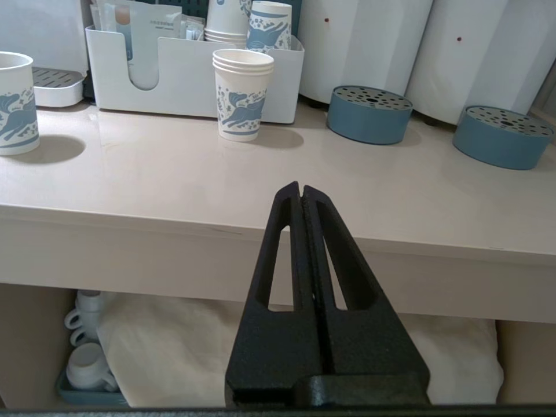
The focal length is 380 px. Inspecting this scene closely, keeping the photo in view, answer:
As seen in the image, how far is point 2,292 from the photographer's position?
1.576ft

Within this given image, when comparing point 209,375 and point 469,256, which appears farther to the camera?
point 209,375

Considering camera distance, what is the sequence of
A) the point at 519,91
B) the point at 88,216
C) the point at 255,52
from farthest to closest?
the point at 519,91 > the point at 255,52 > the point at 88,216

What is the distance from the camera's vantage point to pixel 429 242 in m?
0.35

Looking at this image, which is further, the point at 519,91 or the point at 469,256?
the point at 519,91

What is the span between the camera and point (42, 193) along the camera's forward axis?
340mm

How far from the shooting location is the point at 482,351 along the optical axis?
66.7 cm

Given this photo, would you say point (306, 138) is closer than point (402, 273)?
No

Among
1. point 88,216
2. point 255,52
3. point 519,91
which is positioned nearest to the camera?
point 88,216

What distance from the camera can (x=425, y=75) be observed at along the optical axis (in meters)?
0.62

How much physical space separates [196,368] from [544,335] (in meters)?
0.57

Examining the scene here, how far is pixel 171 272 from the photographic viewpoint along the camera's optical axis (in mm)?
370

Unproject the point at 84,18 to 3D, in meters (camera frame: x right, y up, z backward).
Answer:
(-0.266, 0.261, -0.511)

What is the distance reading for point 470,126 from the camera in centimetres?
54.3

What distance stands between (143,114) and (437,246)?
16.33 inches

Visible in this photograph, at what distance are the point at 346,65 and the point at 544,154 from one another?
0.34m

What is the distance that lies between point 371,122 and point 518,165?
212 mm

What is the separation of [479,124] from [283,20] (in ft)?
1.00

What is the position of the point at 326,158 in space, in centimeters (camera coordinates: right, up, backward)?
(6.1, 6.3, -48.1)

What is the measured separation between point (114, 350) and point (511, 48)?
0.77 metres

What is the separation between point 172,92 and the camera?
51.2cm

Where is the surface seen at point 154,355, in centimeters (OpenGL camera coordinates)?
(-20.3, -24.2, -61.4)

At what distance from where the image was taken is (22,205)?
1.056ft
